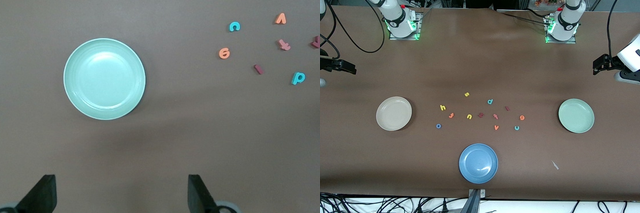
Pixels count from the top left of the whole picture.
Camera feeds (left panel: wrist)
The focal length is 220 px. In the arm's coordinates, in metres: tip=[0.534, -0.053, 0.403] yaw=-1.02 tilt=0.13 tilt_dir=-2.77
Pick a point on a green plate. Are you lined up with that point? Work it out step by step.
Green plate: pixel (104, 78)
Going straight down, the gripper lands at: (136, 86)
Error right in the picture ≈ -0.080 m
Error up in the picture ≈ 0.019 m
Picture right, in the arm's axes = (cos(yaw), sin(yaw)) = (cos(-1.02), sin(-1.02)) = (0.523, -0.852)
Picture up, in the arm's axes = (-sin(yaw), cos(yaw)) = (0.852, 0.523)
Move = error right × picture right + error up × picture up = -0.080 × (0.523, -0.852) + 0.019 × (0.852, 0.523) = (-0.026, 0.078) m
Goal = tip + move = (0.534, -0.053) + (-0.026, 0.078) = (0.508, 0.025) m
Length of the move = √((-0.026)² + 0.078²) = 0.082 m
Lined up (within 0.02 m)? 0.082 ≥ 0.02, so no
